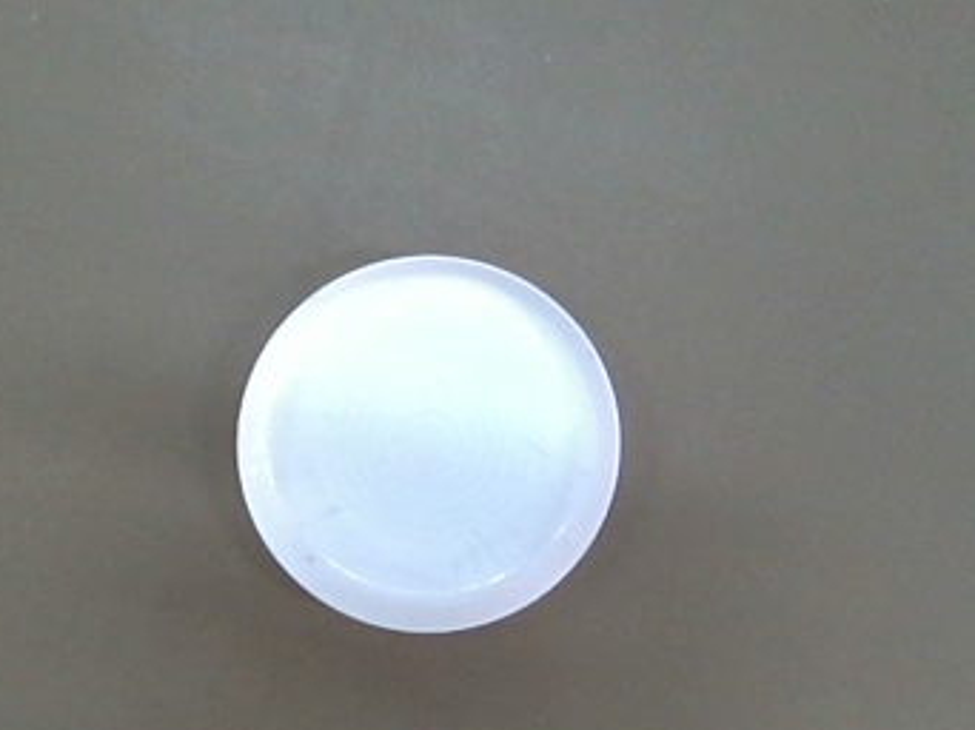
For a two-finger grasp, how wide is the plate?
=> About 186 mm.
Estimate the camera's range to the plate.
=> About 549 mm.
